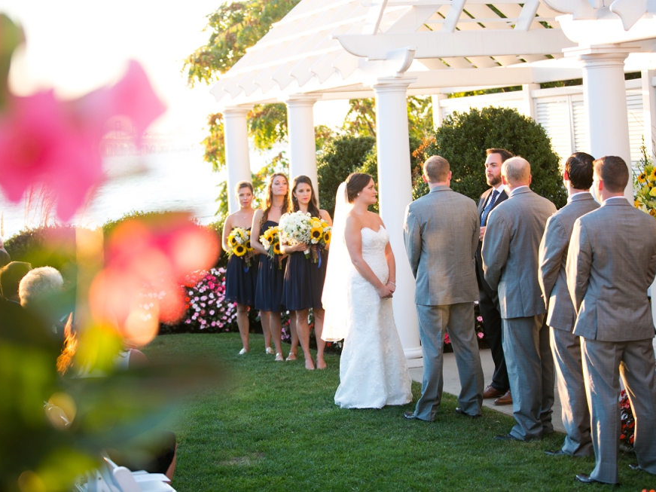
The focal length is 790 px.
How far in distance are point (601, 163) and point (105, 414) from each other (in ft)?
15.7

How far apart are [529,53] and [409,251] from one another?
3.25 meters

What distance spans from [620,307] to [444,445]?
6.36 ft

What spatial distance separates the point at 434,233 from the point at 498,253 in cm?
76

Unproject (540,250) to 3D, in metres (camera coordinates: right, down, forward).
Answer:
(1.48, 0.03, 5.45)

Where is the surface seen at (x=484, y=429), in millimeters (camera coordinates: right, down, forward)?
(1286, 1508, 6434)

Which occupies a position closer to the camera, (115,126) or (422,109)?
(115,126)

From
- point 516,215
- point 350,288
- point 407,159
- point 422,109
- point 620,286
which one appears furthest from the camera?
point 422,109

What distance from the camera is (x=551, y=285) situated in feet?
17.7

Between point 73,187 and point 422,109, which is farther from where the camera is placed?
point 422,109

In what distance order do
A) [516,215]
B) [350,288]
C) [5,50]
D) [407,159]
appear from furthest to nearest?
[407,159]
[350,288]
[516,215]
[5,50]

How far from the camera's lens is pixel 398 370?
741cm

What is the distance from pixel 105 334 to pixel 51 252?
0.23 feet

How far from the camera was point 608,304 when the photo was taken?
4820 millimetres

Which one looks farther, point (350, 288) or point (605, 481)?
point (350, 288)

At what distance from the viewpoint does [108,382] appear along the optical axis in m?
0.54

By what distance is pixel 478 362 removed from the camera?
267 inches

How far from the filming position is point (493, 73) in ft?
36.2

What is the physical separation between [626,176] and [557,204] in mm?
5493

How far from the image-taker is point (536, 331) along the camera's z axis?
6.08 metres

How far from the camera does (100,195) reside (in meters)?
0.51

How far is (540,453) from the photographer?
5.68 m

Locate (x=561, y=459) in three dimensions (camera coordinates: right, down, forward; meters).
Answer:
(1.64, 1.50, 5.51)
